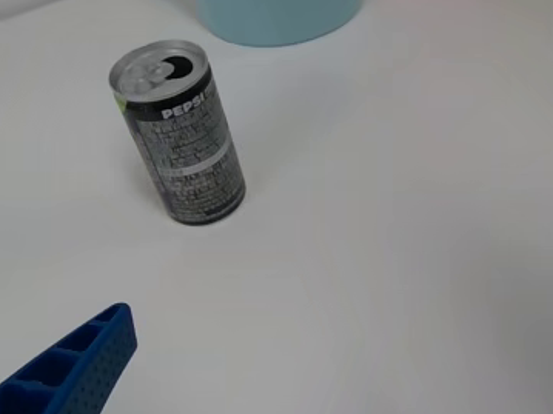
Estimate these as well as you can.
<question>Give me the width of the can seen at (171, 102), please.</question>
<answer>4.9 centimeters</answer>
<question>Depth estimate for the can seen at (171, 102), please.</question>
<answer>30.8 centimeters</answer>
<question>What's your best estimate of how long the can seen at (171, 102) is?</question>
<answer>11.0 centimeters</answer>
